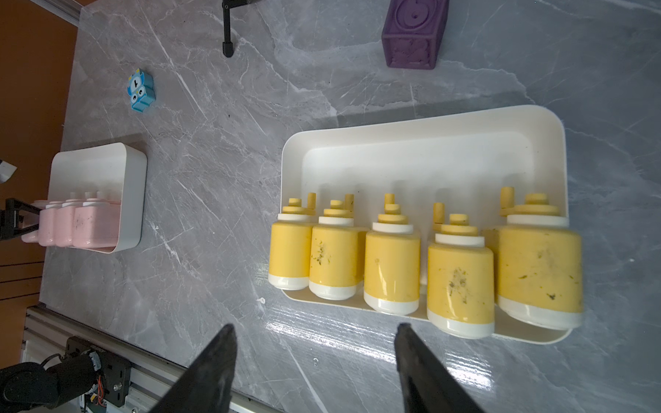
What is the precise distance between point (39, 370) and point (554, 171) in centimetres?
72.8

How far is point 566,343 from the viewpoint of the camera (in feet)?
0.786

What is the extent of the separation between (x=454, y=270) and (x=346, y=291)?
0.090 meters

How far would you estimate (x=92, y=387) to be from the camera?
1.453 ft

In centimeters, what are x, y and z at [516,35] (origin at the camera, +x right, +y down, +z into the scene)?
(19.3, -16.7, 26.5)

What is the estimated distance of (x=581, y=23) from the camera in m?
0.247

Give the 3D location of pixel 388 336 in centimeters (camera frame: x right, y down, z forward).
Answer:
(6.4, 13.6, 29.1)

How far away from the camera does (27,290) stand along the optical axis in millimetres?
575

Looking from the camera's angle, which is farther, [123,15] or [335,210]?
[123,15]

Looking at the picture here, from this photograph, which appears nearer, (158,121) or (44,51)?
(158,121)

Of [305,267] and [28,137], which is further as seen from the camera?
[28,137]

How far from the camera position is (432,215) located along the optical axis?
279 mm

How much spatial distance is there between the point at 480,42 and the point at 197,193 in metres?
0.437

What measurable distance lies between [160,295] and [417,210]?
0.440 meters

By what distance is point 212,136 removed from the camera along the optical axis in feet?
1.318

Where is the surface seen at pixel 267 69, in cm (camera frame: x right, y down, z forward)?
(-9.9, -19.8, 37.2)

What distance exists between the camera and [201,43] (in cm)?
42.7

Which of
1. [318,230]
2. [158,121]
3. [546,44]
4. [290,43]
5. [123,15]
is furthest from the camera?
[123,15]

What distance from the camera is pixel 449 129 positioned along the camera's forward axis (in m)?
0.266

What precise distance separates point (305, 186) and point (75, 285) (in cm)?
58.4

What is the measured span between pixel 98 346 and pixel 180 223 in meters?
0.303

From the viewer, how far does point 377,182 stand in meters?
0.302

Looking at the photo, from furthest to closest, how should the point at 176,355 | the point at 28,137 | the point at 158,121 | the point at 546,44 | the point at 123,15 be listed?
the point at 28,137, the point at 123,15, the point at 158,121, the point at 176,355, the point at 546,44
